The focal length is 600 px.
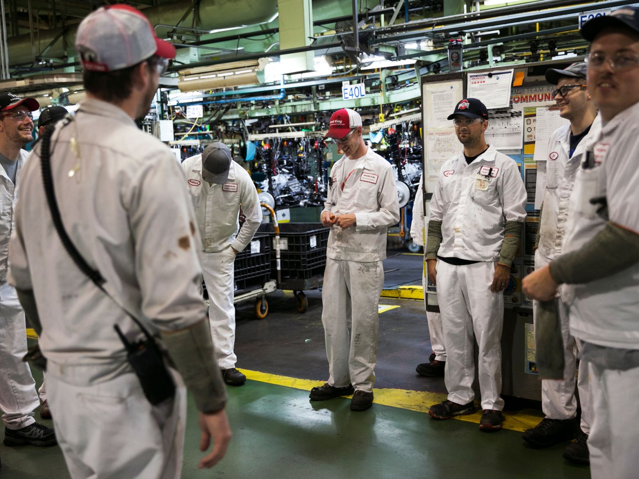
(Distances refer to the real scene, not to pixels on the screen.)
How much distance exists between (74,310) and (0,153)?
2.80m

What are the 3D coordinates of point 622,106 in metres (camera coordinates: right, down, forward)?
(0.94, -0.41, 1.86)

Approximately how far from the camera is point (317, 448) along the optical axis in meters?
3.73

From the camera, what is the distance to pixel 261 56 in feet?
23.1

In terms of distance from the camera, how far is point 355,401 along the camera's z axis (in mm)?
4315

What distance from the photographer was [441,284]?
410 centimetres

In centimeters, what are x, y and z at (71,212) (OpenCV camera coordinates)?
(-64, -7, 157)

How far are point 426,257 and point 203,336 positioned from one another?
2.99 metres

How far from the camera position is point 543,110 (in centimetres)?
399

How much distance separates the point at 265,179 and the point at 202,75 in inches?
213

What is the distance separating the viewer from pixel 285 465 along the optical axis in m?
3.51

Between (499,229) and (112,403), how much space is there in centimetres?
296

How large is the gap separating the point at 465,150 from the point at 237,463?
2.47 m

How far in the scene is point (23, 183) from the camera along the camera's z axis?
1.73m

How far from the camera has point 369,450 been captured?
3665mm

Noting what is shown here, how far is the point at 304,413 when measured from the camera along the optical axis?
4313 millimetres

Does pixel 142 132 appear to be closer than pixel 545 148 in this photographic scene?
Yes

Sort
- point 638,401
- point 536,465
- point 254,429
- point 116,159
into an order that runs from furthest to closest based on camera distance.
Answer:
point 254,429
point 536,465
point 638,401
point 116,159

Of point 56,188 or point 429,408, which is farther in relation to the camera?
point 429,408

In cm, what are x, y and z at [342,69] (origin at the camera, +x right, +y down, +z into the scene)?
(42, -314, 1115)

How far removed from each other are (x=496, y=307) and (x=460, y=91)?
1584mm

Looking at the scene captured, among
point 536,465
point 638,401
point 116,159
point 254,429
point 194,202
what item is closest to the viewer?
point 116,159
